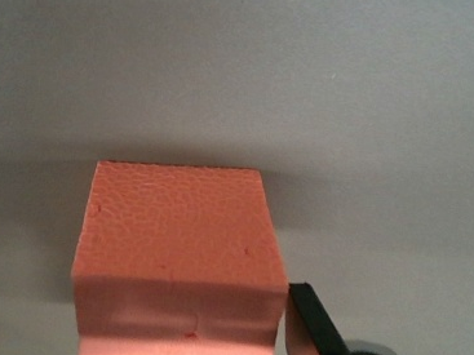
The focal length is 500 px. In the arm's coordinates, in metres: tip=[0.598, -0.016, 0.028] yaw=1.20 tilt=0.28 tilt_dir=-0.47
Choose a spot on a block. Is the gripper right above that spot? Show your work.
Block: pixel (180, 300)
Where the gripper would land: (139, 294)
Error right in the picture ≈ 0.014 m
Error up in the picture ≈ 0.020 m
Picture right, in the arm's axes = (cos(yaw), sin(yaw)) = (cos(1.20), sin(1.20)) = (0.362, 0.932)
Picture up, in the arm's axes = (-sin(yaw), cos(yaw)) = (-0.932, 0.362)
Move = error right × picture right + error up × picture up = 0.014 × (0.362, 0.932) + 0.020 × (-0.932, 0.362) = (-0.014, 0.020) m
Goal = tip + move = (0.598, -0.016) + (-0.014, 0.020) = (0.584, 0.004) m
Length of the move = √((-0.014)² + 0.020²) = 0.024 m
Lined up (within 0.02 m)? 0.024 ≥ 0.02, so no
